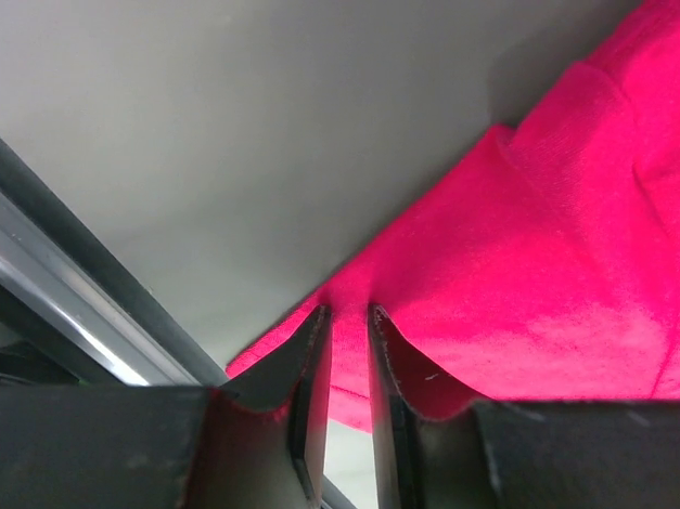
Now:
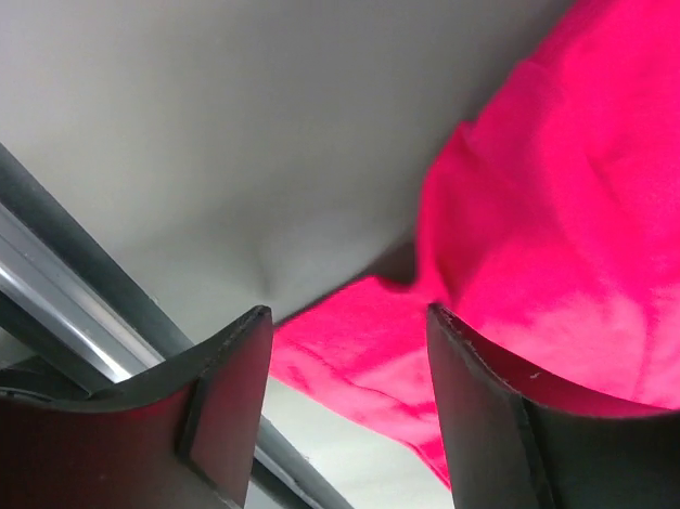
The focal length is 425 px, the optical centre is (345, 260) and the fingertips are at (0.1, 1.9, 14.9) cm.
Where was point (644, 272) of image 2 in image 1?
[672, 291]
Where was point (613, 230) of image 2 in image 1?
[646, 248]
